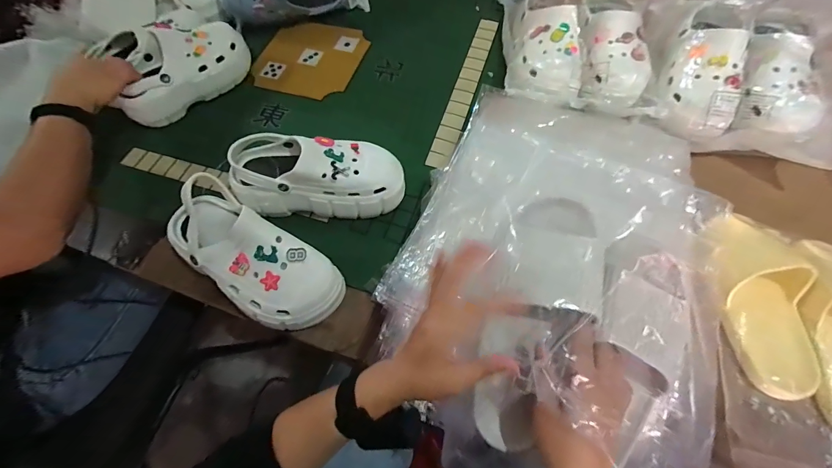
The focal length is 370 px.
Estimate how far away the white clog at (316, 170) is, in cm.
55.7
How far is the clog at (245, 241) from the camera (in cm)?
47.7
